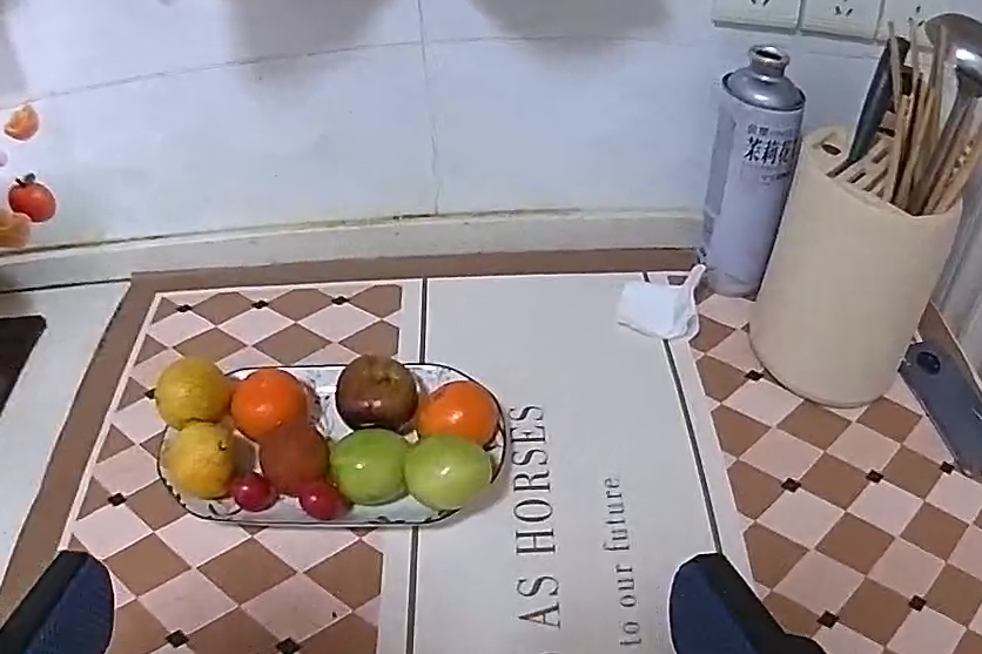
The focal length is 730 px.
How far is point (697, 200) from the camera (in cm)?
69.6
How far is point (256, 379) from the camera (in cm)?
57.4
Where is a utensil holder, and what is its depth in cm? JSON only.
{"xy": [853, 272], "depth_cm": 47.0}
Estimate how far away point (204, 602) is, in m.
0.499
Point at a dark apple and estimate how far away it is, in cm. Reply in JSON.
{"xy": [377, 393], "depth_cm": 54.7}
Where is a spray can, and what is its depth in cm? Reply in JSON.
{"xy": [761, 108], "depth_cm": 53.1}
